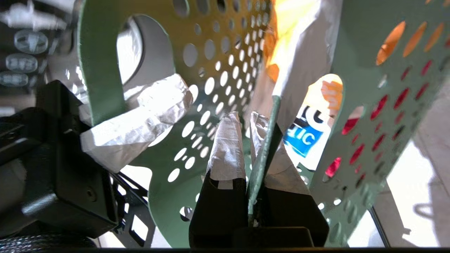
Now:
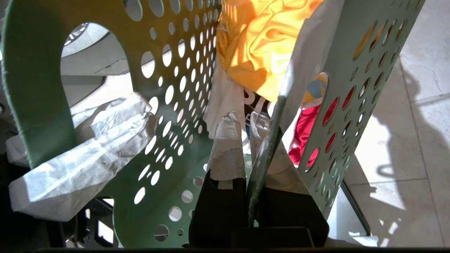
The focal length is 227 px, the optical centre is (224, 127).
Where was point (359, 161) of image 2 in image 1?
[395, 198]
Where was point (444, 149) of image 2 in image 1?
out of view
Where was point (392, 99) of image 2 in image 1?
[440, 137]
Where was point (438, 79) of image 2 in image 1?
out of view
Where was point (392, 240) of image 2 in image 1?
out of view
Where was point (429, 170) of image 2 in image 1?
out of view
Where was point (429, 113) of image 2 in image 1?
out of view
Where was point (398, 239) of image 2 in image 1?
out of view
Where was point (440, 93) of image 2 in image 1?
out of view
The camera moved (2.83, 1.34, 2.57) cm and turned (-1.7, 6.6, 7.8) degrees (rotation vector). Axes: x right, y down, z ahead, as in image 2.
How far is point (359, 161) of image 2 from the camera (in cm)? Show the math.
In image 1: (395, 198)
Lens distortion: small
Corrected for the turn = (395, 198) rotated by (1.7, -6.6, -7.8) degrees = (363, 166)
Disparity in y = 166 - 161 = 5 px, too small to triangulate
Estimated depth ≈ 63.1 cm
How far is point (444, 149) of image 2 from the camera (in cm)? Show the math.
In image 1: out of view, so can't triangulate
Estimated depth ≈ 54.3 cm
